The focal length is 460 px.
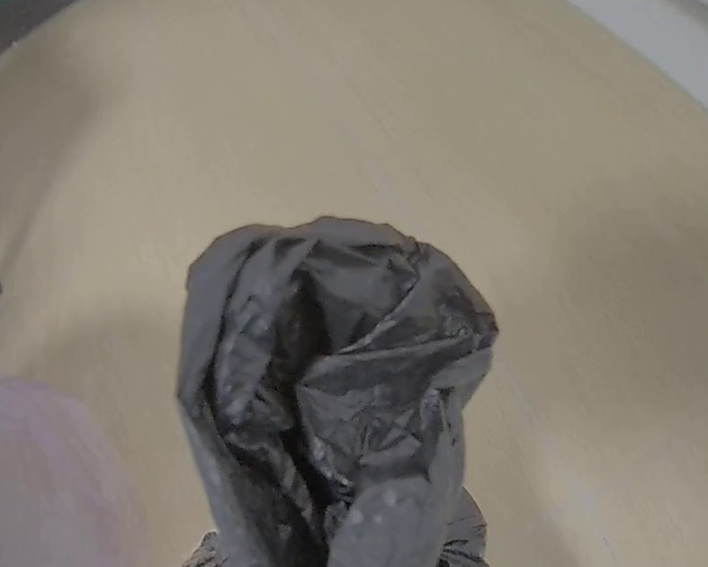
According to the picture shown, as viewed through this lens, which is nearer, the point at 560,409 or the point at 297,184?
the point at 560,409

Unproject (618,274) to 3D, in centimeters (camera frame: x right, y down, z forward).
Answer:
(16.6, -0.6, 26.9)

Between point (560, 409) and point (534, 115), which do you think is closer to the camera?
point (560, 409)

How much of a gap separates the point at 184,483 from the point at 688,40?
0.478 meters

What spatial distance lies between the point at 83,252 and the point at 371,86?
297mm

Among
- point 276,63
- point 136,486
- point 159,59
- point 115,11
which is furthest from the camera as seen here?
point 115,11

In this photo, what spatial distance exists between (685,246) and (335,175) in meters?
0.254

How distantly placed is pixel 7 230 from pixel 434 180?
1.470 feet

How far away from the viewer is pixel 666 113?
31.5cm

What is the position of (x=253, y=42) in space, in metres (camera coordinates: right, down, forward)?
(-0.110, -0.263, 0.472)

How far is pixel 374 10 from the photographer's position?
0.451 metres

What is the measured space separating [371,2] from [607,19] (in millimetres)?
242

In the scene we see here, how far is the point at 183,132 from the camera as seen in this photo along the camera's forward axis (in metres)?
0.427

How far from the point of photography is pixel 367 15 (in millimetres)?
448

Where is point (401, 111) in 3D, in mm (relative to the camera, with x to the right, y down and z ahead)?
(39, -142, 371)

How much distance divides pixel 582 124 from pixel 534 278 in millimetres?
141

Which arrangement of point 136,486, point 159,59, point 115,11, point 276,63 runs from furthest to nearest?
point 115,11, point 159,59, point 276,63, point 136,486

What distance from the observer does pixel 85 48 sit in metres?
0.591

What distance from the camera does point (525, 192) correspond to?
31.0cm

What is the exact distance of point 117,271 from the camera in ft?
1.194

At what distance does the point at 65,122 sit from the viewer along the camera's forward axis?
0.502m

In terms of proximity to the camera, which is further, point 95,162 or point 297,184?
point 95,162

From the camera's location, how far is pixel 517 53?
37.6 cm
